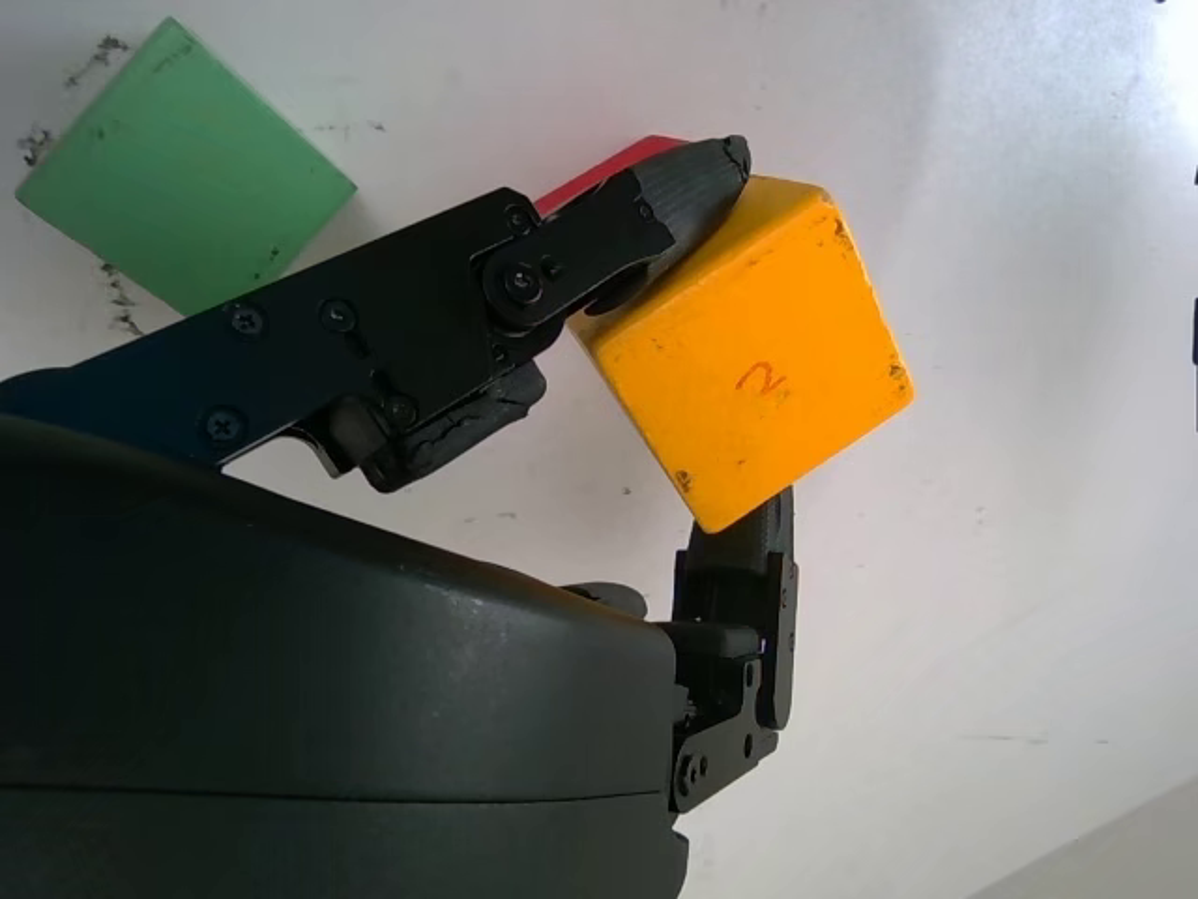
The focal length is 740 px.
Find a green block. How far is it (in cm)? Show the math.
Location: (180, 178)
Edge pixels: (116, 266), (263, 101)
Apparent size = sqrt((263 - 116)^2 + (266 - 101)^2) = 221 px
True size ≈ 4.7 cm
Depth = focal length * true size / apparent size = 740 * 4.7 / 221 = 15.7 cm
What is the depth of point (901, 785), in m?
0.489
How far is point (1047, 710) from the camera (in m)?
0.529
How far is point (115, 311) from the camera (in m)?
0.200
